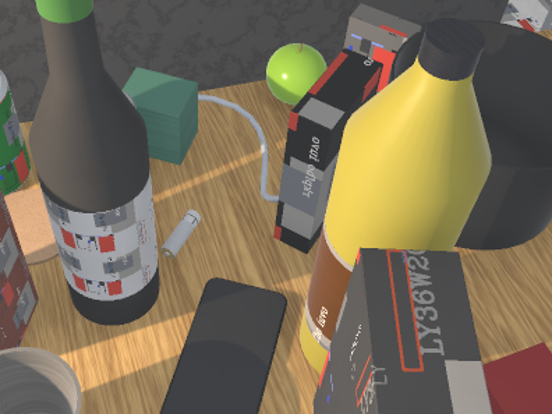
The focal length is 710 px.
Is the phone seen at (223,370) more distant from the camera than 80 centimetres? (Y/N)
N
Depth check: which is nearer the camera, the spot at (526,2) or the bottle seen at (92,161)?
the bottle seen at (92,161)
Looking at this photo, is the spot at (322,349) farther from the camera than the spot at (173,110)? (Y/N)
N
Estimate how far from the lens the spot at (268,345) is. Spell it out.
fifty-eight centimetres
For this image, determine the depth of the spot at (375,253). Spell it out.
thirty-nine centimetres
